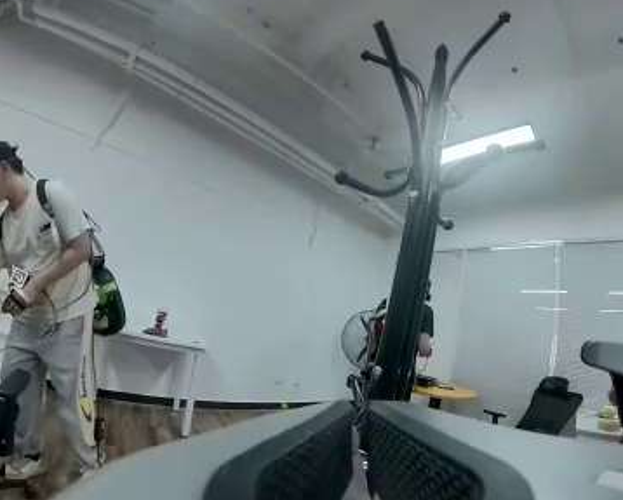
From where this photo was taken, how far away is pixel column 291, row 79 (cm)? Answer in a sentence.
The z-distance from the camera to pixel column 291, row 79 is 272.5 centimetres.
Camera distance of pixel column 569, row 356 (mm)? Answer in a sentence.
Measured from the camera, pixel column 569, row 356 is 1652 millimetres away.
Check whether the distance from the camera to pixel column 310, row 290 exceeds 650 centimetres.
No
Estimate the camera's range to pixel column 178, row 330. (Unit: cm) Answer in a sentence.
Seen from the camera, pixel column 178, row 330 lies at a depth of 241.9 centimetres.
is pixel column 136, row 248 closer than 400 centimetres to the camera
Yes
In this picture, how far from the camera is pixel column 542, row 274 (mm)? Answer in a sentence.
Seen from the camera, pixel column 542, row 274 lies at a depth of 2188 millimetres.
